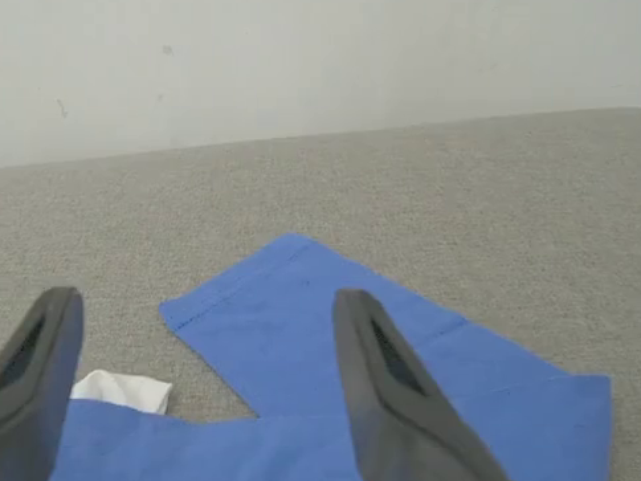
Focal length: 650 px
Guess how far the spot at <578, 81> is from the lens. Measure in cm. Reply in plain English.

It's 68.7cm away.

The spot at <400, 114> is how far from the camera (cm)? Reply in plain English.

69.0cm, roughly.

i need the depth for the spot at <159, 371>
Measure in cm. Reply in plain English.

That's 30.7cm.

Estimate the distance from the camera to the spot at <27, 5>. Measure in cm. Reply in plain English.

58.6cm.

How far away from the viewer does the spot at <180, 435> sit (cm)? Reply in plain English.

The depth is 27.2cm.

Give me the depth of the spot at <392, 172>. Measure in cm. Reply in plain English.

About 47.0cm from the camera.

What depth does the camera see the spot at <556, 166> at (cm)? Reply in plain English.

Somewhere near 47.2cm.

